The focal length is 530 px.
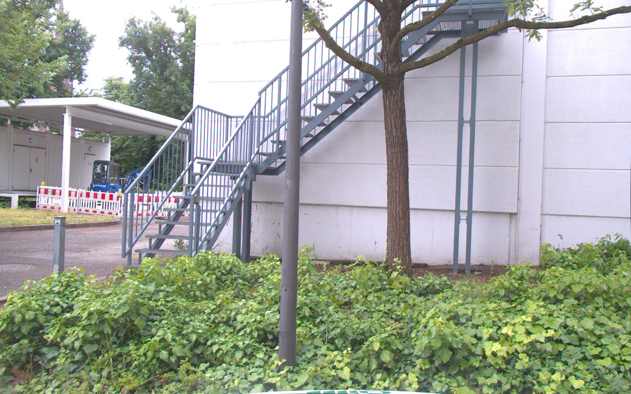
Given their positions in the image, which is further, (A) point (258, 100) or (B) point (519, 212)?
(A) point (258, 100)

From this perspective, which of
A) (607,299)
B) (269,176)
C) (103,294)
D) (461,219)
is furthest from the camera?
(269,176)

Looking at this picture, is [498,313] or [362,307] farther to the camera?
[362,307]

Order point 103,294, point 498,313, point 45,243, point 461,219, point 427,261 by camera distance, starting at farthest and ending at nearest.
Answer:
1. point 45,243
2. point 427,261
3. point 461,219
4. point 103,294
5. point 498,313

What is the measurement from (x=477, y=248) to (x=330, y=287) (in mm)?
5104

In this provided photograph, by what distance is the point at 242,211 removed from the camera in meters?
9.80

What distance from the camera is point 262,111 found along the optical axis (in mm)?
10301

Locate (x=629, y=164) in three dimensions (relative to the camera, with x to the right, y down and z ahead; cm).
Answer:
(511, -46, 879)

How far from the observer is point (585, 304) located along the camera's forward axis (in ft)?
11.2

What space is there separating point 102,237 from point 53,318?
11.7 metres

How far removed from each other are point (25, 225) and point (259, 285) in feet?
42.1

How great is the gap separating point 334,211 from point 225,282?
4179 millimetres

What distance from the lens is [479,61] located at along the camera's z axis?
8.80 m

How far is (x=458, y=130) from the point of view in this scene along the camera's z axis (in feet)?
30.7

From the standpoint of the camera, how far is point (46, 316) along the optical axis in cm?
403

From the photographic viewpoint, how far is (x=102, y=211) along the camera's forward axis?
23.1 metres

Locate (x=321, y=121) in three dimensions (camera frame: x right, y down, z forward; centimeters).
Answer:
(1, -116, 893)

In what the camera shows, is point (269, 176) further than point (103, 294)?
Yes

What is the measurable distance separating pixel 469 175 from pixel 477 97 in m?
1.39

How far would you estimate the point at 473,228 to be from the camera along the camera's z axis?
8.57 meters

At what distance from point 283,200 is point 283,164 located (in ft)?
2.18

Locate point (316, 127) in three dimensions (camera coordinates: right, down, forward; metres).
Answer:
(-0.06, -1.07, 8.97)

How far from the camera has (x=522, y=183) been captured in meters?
9.14
